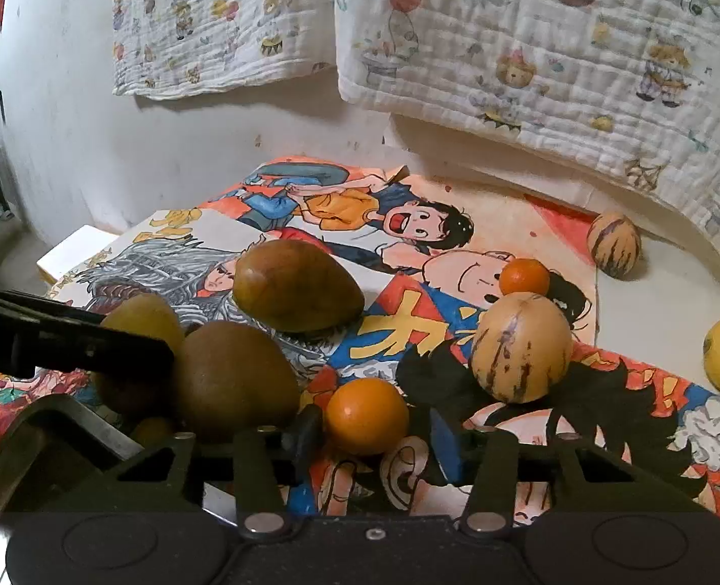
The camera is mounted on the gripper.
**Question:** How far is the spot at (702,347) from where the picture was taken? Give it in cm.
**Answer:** 19.4cm

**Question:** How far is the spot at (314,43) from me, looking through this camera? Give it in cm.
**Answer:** 32.1cm

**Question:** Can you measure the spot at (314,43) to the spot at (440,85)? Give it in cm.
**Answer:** 15.0cm

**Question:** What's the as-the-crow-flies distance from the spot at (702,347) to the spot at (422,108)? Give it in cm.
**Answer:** 28.9cm

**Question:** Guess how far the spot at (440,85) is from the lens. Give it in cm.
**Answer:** 26.6cm

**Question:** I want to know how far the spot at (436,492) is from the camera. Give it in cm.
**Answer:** 14.3cm

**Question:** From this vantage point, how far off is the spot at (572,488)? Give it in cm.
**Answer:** 5.8cm

